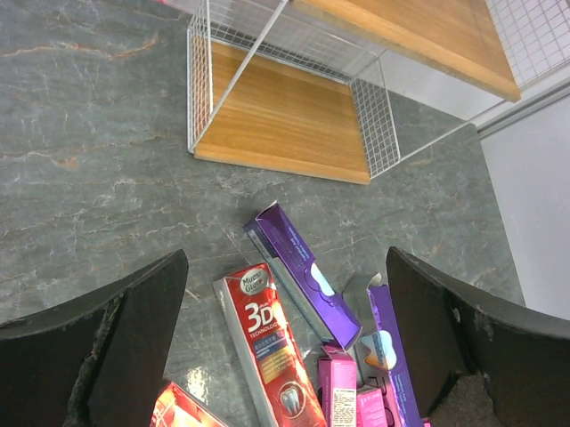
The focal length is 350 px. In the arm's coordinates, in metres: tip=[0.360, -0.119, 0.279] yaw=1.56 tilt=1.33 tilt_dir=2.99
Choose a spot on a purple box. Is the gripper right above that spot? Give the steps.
Purple box: at (272, 231)
Where the gripper would land: (158, 322)
Offset right in the picture: about 0.103 m
Offset up in the picture: about 0.103 m
Picture right, in the arm's axes = (cos(yaw), sin(yaw)) = (cos(1.56), sin(1.56)) = (0.011, 1.000)
Picture up, in the arm's axes = (-sin(yaw), cos(yaw)) = (-1.000, 0.011)
Move = offset right * picture right + offset up * picture up = 0.103 * (0.011, 1.000) + 0.103 * (-1.000, 0.011) = (-0.102, 0.104) m
Target = tip + move = (0.360, -0.119) + (-0.102, 0.104) = (0.258, -0.015) m
Distance to move = sqrt((-0.102)^2 + 0.104^2) = 0.146 m
Lined up (within 0.02 m)? 0.146 >= 0.02, so no
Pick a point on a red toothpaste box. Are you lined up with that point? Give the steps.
Red toothpaste box: at (286, 402)
Where the gripper would land: (158, 322)
Offset right in the picture: about 0.132 m
Offset up in the picture: about -0.077 m
Picture right, in the arm's axes = (cos(yaw), sin(yaw)) = (cos(1.56), sin(1.56)) = (0.011, 1.000)
Picture up, in the arm's axes = (-sin(yaw), cos(yaw)) = (-1.000, 0.011)
Move = offset right * picture right + offset up * picture up = 0.132 * (0.011, 1.000) + (-0.077) * (-1.000, 0.011) = (0.078, 0.131) m
Target = tip + move = (0.360, -0.119) + (0.078, 0.131) = (0.438, 0.012) m
Distance to move = sqrt(0.078^2 + 0.131^2) = 0.152 m
Lined up (within 0.02 m)? 0.152 >= 0.02, so no
